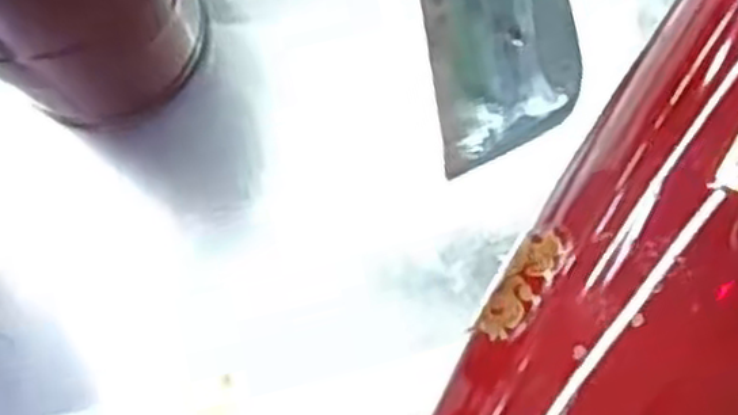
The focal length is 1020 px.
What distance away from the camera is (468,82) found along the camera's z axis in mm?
378

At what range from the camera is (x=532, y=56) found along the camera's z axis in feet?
1.226

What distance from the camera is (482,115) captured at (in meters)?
0.372

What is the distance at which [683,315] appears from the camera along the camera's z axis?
0.199m

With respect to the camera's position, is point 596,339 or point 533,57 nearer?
point 596,339

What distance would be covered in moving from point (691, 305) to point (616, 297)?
15 mm

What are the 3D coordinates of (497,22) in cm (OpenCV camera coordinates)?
(4.9, -7.0, 38.0)

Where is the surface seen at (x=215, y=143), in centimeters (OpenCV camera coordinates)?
(-6.2, -2.6, 41.8)

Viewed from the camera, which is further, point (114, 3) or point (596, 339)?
point (114, 3)

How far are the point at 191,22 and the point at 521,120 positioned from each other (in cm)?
13.3

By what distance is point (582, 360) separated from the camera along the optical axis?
0.203 metres

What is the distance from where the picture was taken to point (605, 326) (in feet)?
0.667

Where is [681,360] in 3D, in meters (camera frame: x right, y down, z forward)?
(0.062, 0.030, 0.197)

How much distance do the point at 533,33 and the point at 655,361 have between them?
0.203 meters

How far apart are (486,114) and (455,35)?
0.115 ft

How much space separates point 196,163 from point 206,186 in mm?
12

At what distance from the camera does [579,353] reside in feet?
0.667

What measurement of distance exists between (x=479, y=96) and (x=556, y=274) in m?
0.169

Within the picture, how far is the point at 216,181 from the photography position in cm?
42.5

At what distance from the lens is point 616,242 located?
0.211 meters
